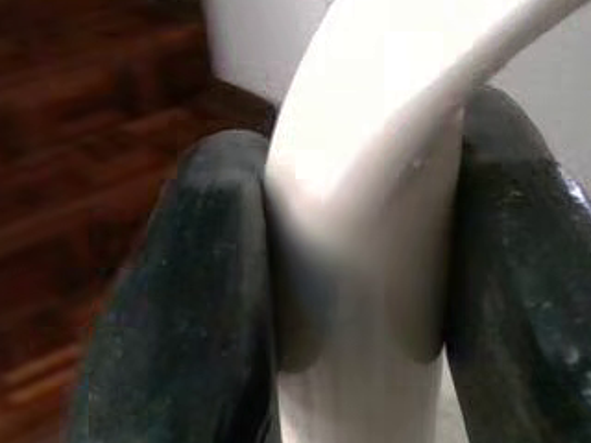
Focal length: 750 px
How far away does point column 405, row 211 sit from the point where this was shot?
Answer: 7 cm.
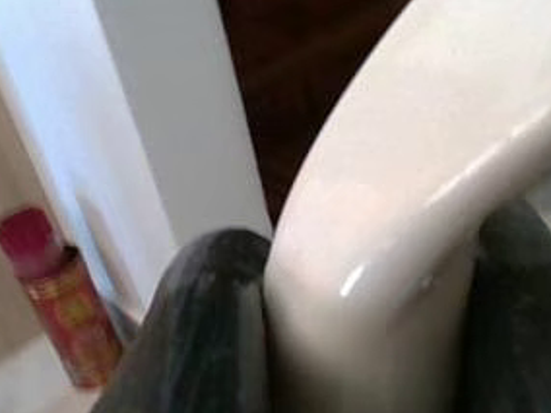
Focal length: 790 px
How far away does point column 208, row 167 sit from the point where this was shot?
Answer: 97 cm.
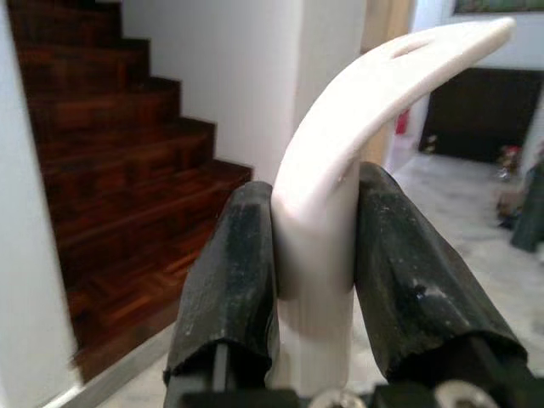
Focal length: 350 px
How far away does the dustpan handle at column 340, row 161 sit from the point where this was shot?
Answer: 7 cm.
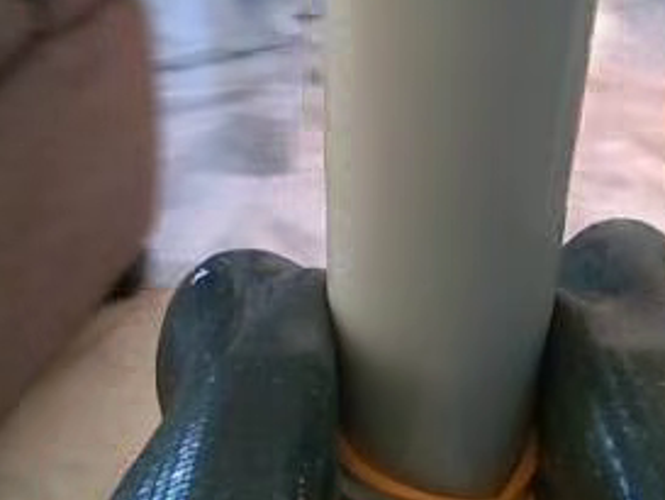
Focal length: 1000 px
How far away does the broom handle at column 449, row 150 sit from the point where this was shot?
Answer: 7 cm.
